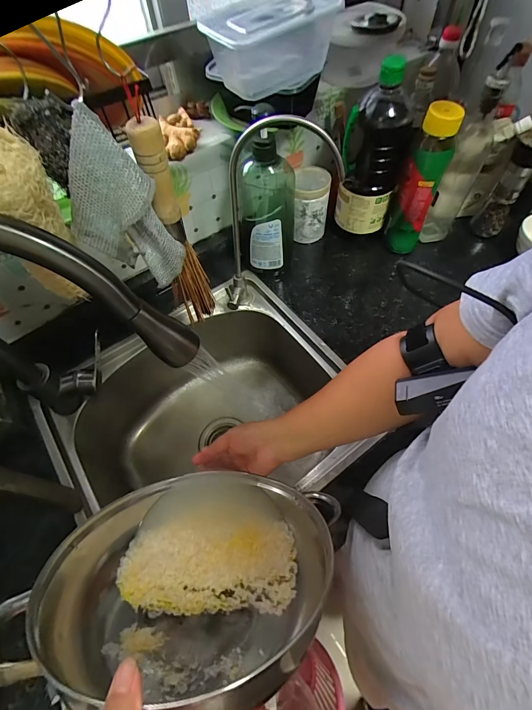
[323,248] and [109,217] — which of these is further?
[323,248]

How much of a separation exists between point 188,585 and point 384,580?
21.0cm

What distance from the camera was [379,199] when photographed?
2.036 feet

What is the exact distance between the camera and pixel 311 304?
2.062 feet

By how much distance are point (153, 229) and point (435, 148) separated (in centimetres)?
46.9

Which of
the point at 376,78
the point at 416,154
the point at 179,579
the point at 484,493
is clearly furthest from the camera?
the point at 376,78

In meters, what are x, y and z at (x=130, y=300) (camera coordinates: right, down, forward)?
(-0.130, -0.051, 0.319)

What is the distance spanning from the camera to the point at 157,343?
1.189 feet

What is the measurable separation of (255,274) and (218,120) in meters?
0.262

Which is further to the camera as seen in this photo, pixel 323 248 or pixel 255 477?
pixel 323 248

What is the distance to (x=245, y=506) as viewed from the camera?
0.446m

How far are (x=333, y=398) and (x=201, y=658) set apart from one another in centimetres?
27.0

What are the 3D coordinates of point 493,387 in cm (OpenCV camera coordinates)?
(13.2, 1.9, 19.3)

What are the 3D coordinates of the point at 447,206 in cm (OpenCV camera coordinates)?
(37.5, -30.7, 69.1)

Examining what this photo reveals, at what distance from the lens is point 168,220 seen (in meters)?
0.358

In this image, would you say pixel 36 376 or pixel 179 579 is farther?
pixel 36 376

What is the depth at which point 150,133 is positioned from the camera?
11.41 inches

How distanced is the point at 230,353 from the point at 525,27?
0.791 m

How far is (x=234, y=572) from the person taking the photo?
0.378 meters

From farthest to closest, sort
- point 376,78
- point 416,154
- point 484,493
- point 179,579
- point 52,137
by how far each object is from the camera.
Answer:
point 376,78 → point 416,154 → point 179,579 → point 52,137 → point 484,493

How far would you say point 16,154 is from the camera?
250 millimetres

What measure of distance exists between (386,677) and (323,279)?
0.571 m

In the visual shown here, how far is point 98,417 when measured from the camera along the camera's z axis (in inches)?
28.06
